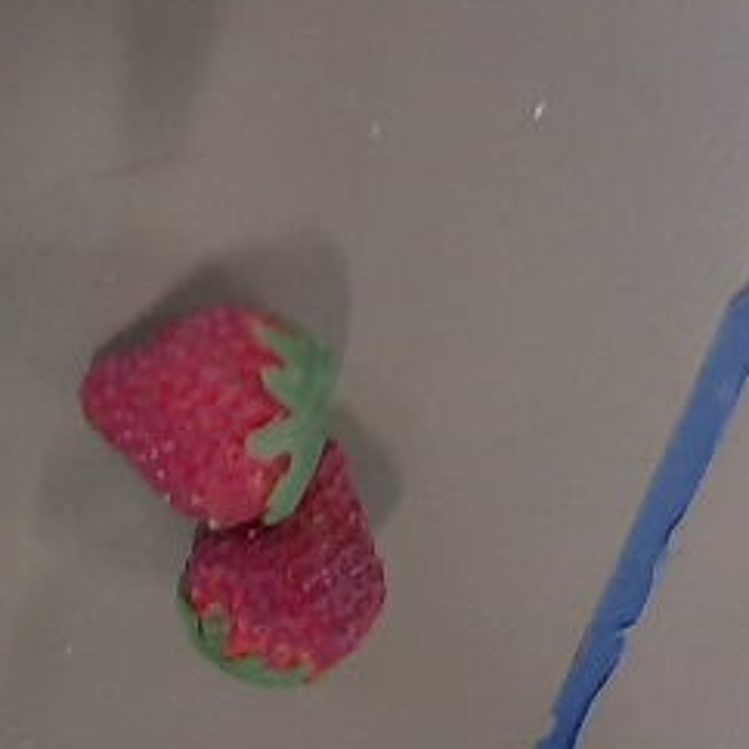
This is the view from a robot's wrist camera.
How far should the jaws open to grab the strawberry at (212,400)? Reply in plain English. Something like 3.5 cm.
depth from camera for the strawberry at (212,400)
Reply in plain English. The camera is 19.9 cm from the strawberry at (212,400).
